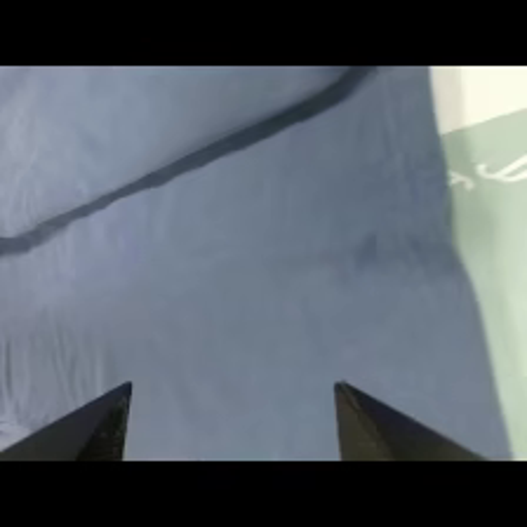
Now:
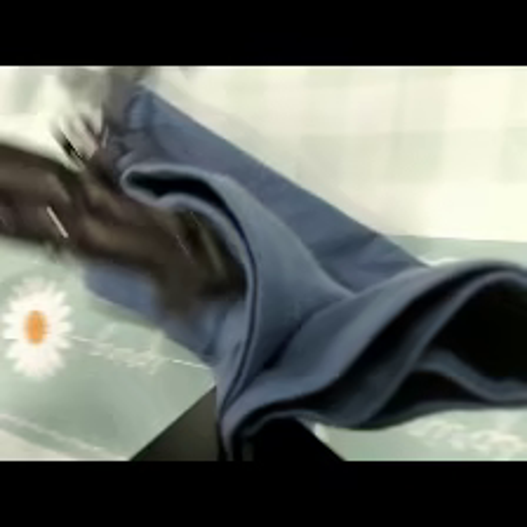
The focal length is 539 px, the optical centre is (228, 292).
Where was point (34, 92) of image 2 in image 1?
out of view
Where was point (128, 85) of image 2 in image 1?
out of view
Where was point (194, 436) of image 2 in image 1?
on the gripper
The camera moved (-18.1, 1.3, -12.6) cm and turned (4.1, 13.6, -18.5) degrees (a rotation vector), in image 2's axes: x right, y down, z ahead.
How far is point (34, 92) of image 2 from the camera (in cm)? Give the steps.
In image 1: out of view, so can't triangulate
Estimated depth ≈ 64.1 cm
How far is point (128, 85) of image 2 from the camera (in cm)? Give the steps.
In image 1: out of view, so can't triangulate
Estimated depth ≈ 54.9 cm
